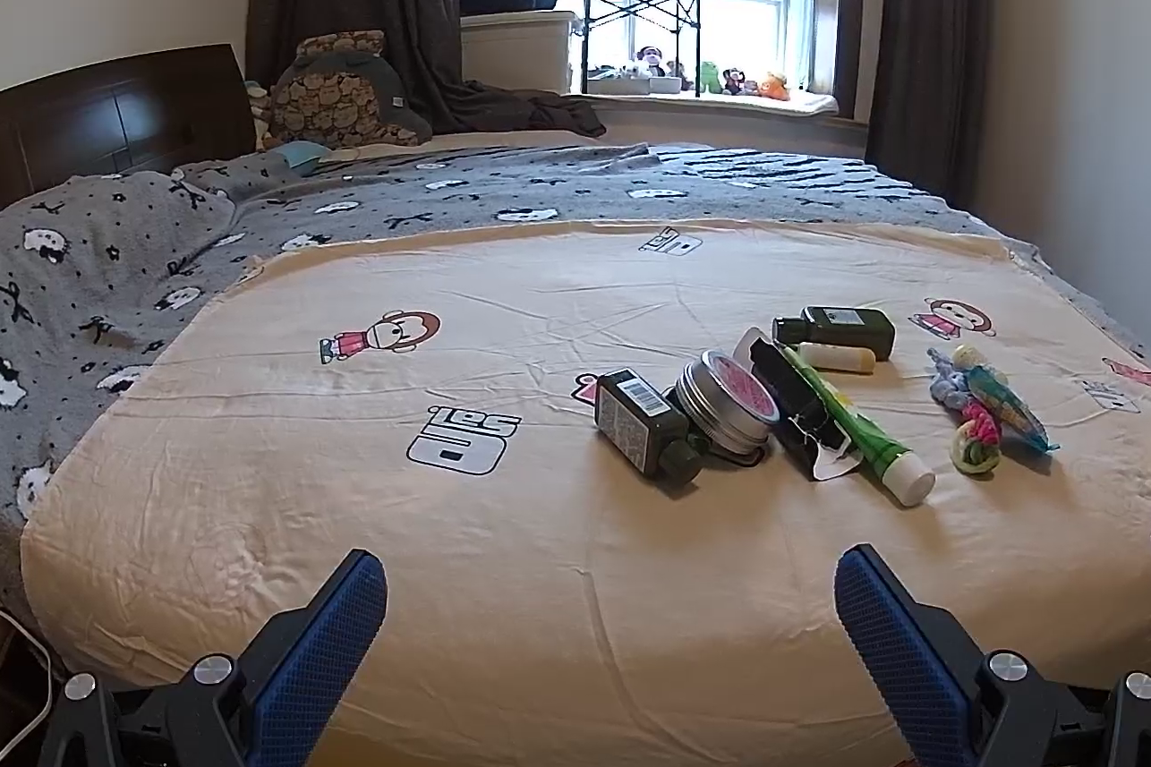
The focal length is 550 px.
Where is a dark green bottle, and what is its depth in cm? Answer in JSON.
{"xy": [645, 425], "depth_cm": 30.7}
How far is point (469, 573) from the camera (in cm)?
26.4
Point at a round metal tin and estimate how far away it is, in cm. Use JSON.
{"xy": [722, 398], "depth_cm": 32.2}
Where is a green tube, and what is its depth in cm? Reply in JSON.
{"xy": [868, 438], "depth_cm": 31.5}
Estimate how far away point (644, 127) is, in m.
1.685
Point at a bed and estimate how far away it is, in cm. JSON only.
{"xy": [524, 609], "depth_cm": 24.9}
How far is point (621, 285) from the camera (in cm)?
56.0
